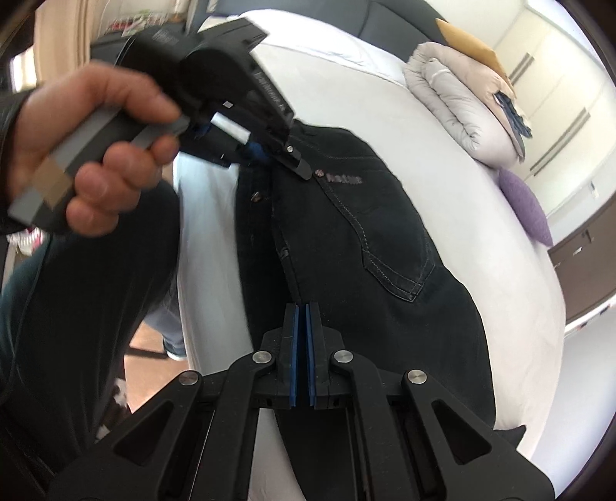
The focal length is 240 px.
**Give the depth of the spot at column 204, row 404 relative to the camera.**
Roughly 6.3 centimeters from the viewpoint.

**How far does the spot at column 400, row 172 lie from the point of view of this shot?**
45.6 centimeters or so.

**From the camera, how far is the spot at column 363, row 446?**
Maybe 4.4 centimeters.

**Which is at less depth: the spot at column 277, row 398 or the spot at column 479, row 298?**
The spot at column 277, row 398 is nearer the lens.

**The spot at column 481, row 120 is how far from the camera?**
Maybe 71.9 centimeters.

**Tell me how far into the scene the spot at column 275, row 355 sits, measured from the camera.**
Estimated at 8.5 centimeters.

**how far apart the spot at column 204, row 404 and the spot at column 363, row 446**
Somewhere around 5.2 centimeters.

